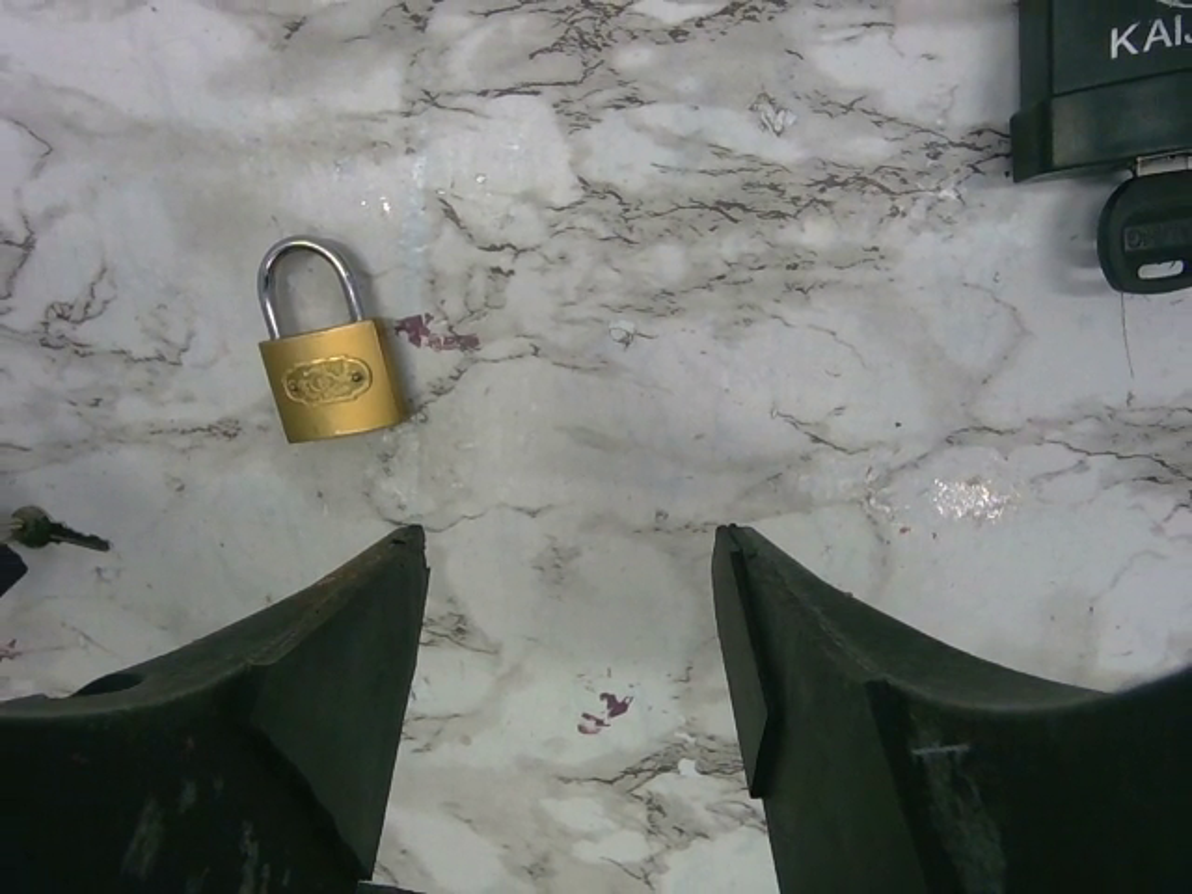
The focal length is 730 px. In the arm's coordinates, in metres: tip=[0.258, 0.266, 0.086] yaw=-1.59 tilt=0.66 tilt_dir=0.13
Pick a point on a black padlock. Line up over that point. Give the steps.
Black padlock: pixel (1107, 64)
Where the gripper would land: (611, 465)
Gap right in the image ≈ 0.114 m
Gap up in the image ≈ 0.097 m
Image right, in the arm's axes = (cos(yaw), sin(yaw)) = (cos(-1.59), sin(-1.59)) = (-0.019, -1.000)
Image up, in the arm's axes = (-sin(yaw), cos(yaw)) = (1.000, -0.019)
Move = gap right × image right + gap up × image up = 0.114 × (-0.019, -1.000) + 0.097 × (1.000, -0.019) = (0.095, -0.116) m
Target = tip + move = (0.258, 0.266) + (0.095, -0.116) = (0.353, 0.150) m
Distance to move = √(0.095² + (-0.116)²) = 0.150 m
Lined up to begin with (within 0.02 m)? 0.150 ≥ 0.02, so no
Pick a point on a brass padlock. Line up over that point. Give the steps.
Brass padlock: pixel (332, 382)
Where the gripper would land: (611, 465)
Gap right in the image ≈ -0.079 m
Gap up in the image ≈ 0.026 m
Image right, in the arm's axes = (cos(yaw), sin(yaw)) = (cos(-1.59), sin(-1.59)) = (-0.019, -1.000)
Image up, in the arm's axes = (-sin(yaw), cos(yaw)) = (1.000, -0.019)
Move = gap right × image right + gap up × image up = -0.079 × (-0.019, -1.000) + 0.026 × (1.000, -0.019) = (0.028, 0.079) m
Target = tip + move = (0.258, 0.266) + (0.028, 0.079) = (0.286, 0.345) m
Distance to move = √(0.028² + 0.079²) = 0.084 m
Lined up to begin with (within 0.02 m)? 0.084 ≥ 0.02, so no
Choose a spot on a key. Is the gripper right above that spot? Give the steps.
Key: pixel (34, 529)
Where the gripper would land: (611, 465)
Gap right in the image ≈ -0.196 m
Gap up in the image ≈ -0.023 m
Image right, in the arm's axes = (cos(yaw), sin(yaw)) = (cos(-1.59), sin(-1.59)) = (-0.019, -1.000)
Image up, in the arm's axes = (-sin(yaw), cos(yaw)) = (1.000, -0.019)
Move = gap right × image right + gap up × image up = -0.196 × (-0.019, -1.000) + (-0.023) × (1.000, -0.019) = (-0.019, 0.196) m
Target = tip + move = (0.258, 0.266) + (-0.019, 0.196) = (0.239, 0.462) m
Distance to move = √((-0.019)² + 0.196²) = 0.197 m
Lined up (within 0.02 m)? 0.197 ≥ 0.02, so no
